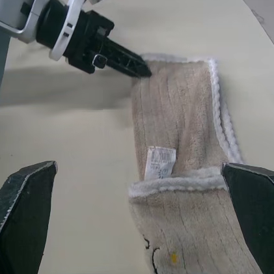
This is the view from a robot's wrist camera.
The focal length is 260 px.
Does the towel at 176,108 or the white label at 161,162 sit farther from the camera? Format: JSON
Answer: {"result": "towel"}
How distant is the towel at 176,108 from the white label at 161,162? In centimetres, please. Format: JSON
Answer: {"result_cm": 7.3}
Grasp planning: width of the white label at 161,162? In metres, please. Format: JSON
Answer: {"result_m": 0.027}
